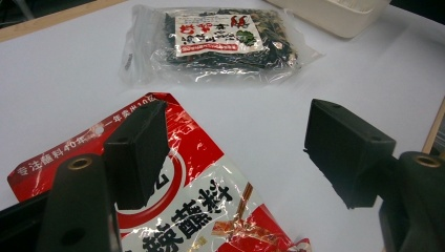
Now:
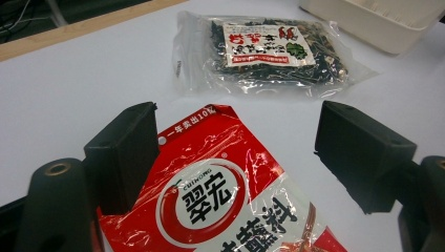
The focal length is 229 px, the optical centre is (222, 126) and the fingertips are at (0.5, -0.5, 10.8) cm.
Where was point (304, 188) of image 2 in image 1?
[244, 169]
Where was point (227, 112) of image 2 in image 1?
[167, 100]
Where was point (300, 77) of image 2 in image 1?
[249, 63]
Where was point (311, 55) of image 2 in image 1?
[260, 41]
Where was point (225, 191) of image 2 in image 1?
[161, 176]
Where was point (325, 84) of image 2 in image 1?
[274, 69]
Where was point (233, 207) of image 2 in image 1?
[169, 191]
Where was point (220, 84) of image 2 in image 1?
[169, 74]
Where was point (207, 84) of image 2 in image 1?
[155, 75]
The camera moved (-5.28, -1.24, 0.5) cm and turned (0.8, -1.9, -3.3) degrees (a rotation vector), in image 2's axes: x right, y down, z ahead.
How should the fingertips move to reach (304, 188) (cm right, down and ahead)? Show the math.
Same point in image 1: (244, 169)
Lens distortion: small
With the camera's turn undone = (244, 169) rotated by (-0.8, 1.9, 3.3) degrees = (249, 174)
Shift in x = 249 - 304 = -55 px
Pixels from centre = 249 - 222 = 27 px
Depth = (focal length · move right - pixels from centre · move ahead) / shift = (229 · (-5.28) - 27 · 0.5) / (-55) = (-1209.12 - 13.5) / (-55) = -1222.62 / (-55) = 22.2 cm
Right of the camera ≈ 8.1 cm
Down from the camera ≈ 6.1 cm
Offset = (right, down, depth) - fingertips = (8.1, 6.1, 22.2) - (0.5, -0.5, 10.8) = (7.6, 6.6, 11.4) cm
Is that point where the fingertips would close? no
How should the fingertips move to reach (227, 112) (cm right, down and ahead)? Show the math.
Same point in image 1: (167, 100)
Lens distortion: small
With the camera's turn undone = (167, 100) rotated by (-0.8, 1.9, 3.3) degrees = (177, 101)
Shift in x = 177 - 227 = -50 px
Pixels from centre = 177 - 222 = -45 px
Depth = (focal length · move right - pixels from centre · move ahead) / shift = (229 · (-5.28) - (-45) · 0.5) / (-50) = (-1209.12 - (-22.5)) / (-50) = -1186.62 / (-50) = 23.7 cm
Right of the camera = (x - centre x) · depth / focal length = (227 - 222) · 23.7 / 229 = 0.5 cm
Down from the camera = (y - centre y) · depth / focal length = (112 - 126) · 23.7 / 229 = -1.4 cm
Offset = (right, down, depth) - fingertips = (0.5, -1.4, 23.7) - (0.5, -0.5, 10.8) = (0.0, -0.9, 12.9) cm
Is that point where the fingertips would close? no
